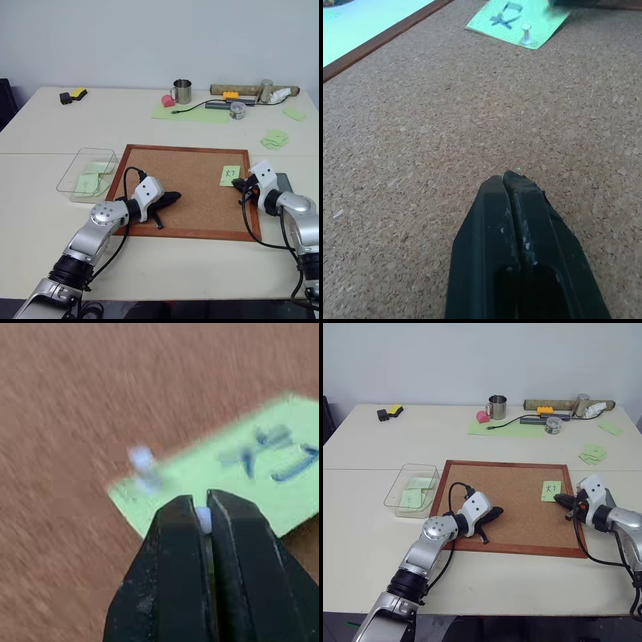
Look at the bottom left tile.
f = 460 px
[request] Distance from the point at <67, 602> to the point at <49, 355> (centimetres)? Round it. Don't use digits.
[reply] ten centimetres
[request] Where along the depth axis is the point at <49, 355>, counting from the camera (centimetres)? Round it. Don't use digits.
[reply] seventeen centimetres
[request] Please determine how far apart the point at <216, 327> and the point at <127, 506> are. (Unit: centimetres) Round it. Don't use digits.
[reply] nine centimetres
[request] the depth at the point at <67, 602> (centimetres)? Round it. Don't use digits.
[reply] eleven centimetres
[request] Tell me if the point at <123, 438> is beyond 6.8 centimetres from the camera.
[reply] yep
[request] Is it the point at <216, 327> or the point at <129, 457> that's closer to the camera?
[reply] the point at <129, 457>
